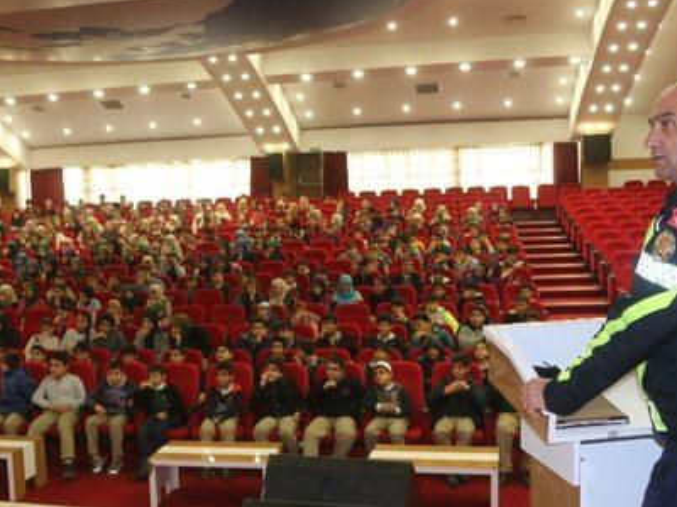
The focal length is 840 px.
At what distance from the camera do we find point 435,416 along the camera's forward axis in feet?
20.4

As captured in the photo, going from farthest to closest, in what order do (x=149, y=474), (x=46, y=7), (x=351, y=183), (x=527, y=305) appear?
(x=351, y=183), (x=46, y=7), (x=527, y=305), (x=149, y=474)

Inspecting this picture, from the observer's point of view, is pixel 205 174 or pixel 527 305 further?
pixel 205 174

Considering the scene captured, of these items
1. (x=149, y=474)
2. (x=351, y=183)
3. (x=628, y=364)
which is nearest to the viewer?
(x=628, y=364)

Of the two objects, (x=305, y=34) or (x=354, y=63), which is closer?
(x=305, y=34)

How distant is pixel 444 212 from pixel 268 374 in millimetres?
7441

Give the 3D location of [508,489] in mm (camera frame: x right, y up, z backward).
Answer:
(1129, -1577, -5657)

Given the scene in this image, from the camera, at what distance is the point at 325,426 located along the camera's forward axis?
6.02 meters

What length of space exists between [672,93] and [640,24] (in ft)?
38.0

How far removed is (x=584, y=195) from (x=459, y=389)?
10937 millimetres

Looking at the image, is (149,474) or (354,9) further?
(354,9)

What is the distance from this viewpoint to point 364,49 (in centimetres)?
1527

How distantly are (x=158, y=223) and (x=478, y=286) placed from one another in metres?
7.55

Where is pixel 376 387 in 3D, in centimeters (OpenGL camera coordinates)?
(28, -99, -615)

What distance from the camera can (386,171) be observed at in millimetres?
20564

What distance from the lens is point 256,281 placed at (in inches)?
375

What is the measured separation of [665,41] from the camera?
48.5 ft

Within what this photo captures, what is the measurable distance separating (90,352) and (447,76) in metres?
11.3

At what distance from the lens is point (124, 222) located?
1539 centimetres

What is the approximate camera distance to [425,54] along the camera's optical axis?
49.3ft

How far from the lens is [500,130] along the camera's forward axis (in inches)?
769

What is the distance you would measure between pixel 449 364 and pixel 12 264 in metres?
8.51

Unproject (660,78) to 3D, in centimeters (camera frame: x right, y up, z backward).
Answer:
(601, 327, -1631)
